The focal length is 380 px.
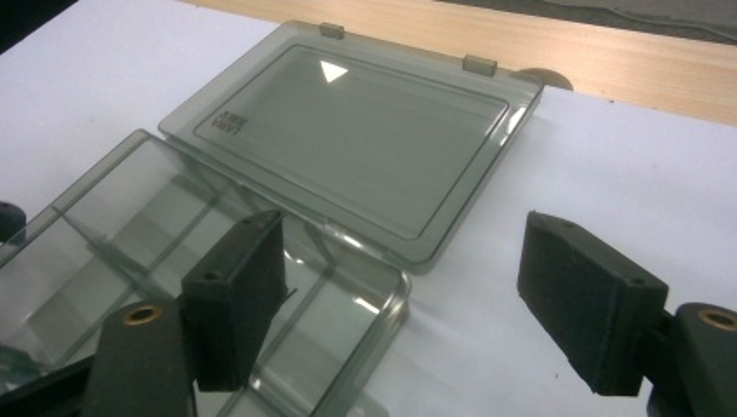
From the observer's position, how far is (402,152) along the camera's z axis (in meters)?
0.232

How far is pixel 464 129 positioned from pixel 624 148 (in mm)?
85

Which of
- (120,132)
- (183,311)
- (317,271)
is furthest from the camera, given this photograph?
(120,132)

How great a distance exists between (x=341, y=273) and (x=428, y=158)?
0.087 meters

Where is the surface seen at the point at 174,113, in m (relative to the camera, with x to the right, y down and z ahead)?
(-0.153, -0.077, 0.299)

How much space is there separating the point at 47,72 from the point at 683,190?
0.531m

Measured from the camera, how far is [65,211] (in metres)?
0.210

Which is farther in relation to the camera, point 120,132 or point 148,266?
point 120,132

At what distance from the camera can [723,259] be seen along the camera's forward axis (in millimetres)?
162

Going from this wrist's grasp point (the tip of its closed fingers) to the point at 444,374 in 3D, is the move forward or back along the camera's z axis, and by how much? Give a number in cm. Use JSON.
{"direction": "forward", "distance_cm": 4.9}

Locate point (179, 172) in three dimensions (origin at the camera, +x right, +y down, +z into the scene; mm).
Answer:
(-128, -25, 257)

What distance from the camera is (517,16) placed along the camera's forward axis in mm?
306

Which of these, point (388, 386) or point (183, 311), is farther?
point (388, 386)

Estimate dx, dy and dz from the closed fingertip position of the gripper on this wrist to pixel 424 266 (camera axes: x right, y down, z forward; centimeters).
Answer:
(2.0, 2.0, 7.6)

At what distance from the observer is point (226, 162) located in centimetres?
25.6

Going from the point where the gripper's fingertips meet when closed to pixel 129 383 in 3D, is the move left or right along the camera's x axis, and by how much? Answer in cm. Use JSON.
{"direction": "left", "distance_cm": 4.1}

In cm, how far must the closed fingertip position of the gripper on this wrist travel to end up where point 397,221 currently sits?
9.4

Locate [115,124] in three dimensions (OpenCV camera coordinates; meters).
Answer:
(-0.208, -0.071, 0.309)

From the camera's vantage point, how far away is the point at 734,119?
0.713 ft

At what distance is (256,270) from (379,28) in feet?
1.039

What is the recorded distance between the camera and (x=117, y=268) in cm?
22.5

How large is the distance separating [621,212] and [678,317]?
141 mm

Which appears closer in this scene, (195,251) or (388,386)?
(388,386)

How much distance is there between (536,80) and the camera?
0.240 m

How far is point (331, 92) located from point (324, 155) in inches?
2.33

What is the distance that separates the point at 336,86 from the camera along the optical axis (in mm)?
277

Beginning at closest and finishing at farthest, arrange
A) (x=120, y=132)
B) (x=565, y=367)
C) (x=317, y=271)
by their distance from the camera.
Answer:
(x=565, y=367), (x=317, y=271), (x=120, y=132)
